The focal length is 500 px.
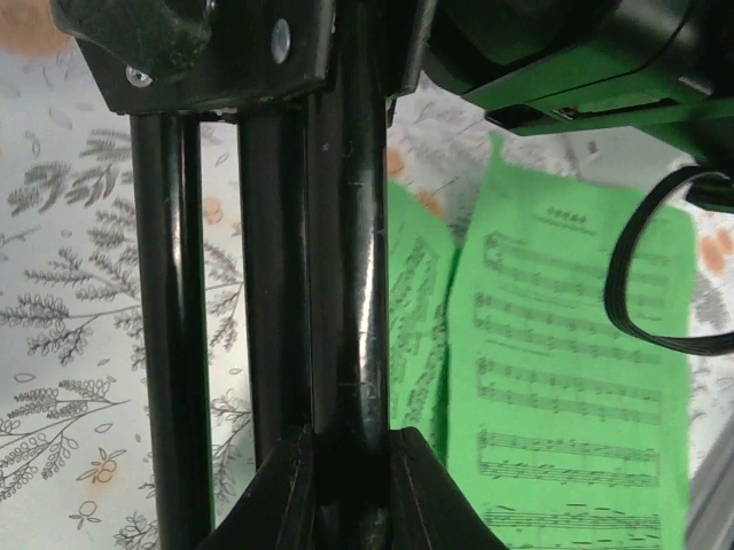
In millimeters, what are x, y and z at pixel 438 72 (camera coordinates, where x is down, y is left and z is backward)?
(-48, -17, -117)

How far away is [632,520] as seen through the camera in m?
0.331

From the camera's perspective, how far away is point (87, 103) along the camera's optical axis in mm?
238

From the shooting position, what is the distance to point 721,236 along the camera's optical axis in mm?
528

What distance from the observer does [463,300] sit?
0.317 meters

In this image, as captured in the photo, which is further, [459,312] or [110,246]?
[459,312]

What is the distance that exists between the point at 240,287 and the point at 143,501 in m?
0.105

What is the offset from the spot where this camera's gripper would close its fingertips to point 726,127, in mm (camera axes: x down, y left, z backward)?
(-66, -80, -14)

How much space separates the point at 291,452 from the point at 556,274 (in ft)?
1.073

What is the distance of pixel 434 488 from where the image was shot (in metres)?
0.066

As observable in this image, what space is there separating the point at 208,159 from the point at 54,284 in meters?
0.099

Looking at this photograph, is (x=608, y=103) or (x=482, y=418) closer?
(x=608, y=103)

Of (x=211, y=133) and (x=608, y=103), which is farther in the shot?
(x=211, y=133)

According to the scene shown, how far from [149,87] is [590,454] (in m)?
0.341

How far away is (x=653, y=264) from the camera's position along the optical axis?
1.260 ft

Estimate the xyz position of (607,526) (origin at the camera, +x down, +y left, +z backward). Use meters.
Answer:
(0.159, -0.151, -0.318)

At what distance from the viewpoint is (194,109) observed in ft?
0.276

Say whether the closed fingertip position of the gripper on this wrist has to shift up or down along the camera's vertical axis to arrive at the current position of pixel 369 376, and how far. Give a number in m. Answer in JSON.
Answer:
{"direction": "up", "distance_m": 0.018}

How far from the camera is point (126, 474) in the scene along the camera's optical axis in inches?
7.92

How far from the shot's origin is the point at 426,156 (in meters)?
0.346

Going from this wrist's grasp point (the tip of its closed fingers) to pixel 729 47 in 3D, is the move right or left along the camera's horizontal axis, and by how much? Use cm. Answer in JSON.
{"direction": "right", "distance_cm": 5.3}

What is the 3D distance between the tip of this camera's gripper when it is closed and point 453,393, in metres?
0.205

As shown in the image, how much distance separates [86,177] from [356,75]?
205mm

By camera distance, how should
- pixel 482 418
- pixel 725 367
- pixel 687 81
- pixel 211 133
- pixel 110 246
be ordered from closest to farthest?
pixel 687 81
pixel 110 246
pixel 211 133
pixel 482 418
pixel 725 367

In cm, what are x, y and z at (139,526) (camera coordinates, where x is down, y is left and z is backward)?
(10.3, 9.3, -19.8)

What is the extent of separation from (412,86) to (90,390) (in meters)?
0.193

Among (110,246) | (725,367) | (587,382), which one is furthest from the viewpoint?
(725,367)
